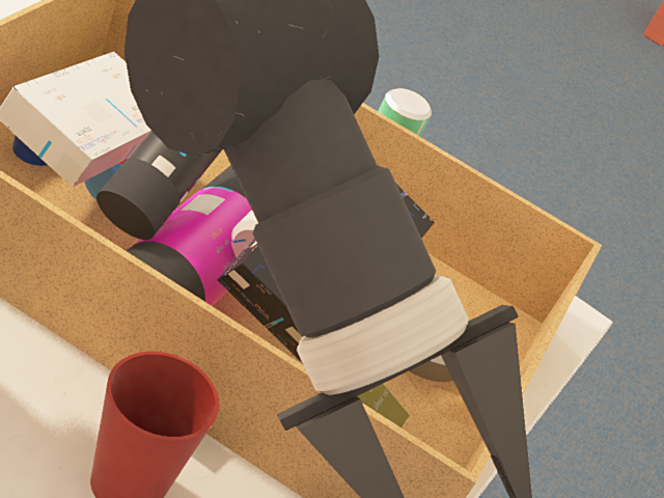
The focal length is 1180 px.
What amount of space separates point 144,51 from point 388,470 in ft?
0.702

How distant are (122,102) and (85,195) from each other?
10.3cm

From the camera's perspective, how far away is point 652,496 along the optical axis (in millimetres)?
2144

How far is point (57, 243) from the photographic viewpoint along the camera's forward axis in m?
0.966

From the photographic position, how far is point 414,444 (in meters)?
0.902

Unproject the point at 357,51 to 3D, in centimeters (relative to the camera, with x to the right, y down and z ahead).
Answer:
(1.1, -8.8, 52.4)

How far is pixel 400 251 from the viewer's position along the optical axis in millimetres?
510

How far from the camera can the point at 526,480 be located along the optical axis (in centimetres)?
53.8

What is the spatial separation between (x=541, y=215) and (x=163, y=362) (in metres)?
0.484

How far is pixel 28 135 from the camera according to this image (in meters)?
1.039

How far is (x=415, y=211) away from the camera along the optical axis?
100.6 centimetres

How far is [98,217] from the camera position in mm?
1146

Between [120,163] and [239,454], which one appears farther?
[120,163]

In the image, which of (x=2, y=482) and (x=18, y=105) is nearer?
(x=2, y=482)

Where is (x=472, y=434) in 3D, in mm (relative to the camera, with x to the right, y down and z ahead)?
(132, 174, 1107)

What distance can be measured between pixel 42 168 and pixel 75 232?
0.242 meters
